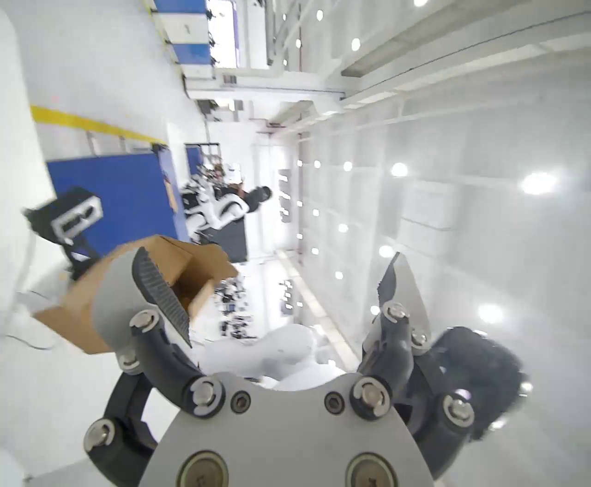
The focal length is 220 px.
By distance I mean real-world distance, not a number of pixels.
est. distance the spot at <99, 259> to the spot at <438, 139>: 5.57 m
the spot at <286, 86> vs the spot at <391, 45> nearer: the spot at <391, 45>
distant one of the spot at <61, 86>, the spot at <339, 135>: the spot at <339, 135>
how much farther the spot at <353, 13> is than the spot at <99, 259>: 4.13 m
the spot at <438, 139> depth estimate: 4.23 m
